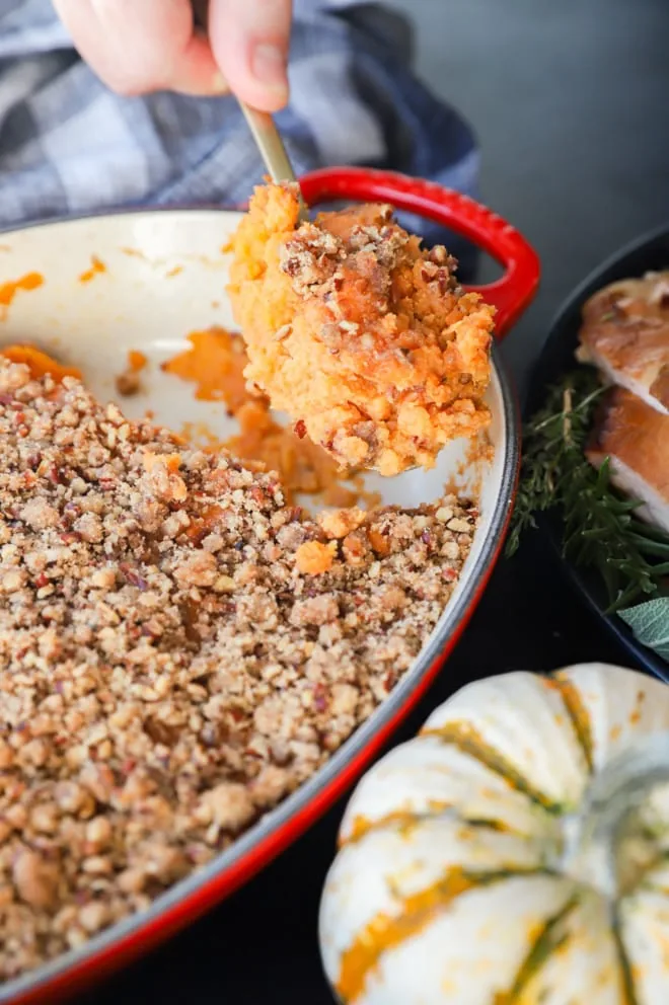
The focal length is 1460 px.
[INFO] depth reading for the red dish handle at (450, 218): 47 cm
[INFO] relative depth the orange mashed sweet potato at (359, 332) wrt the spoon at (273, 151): -6 cm
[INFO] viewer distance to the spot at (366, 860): 34 cm
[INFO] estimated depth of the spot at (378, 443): 40 cm
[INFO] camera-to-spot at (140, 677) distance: 37 cm
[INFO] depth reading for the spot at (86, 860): 34 cm
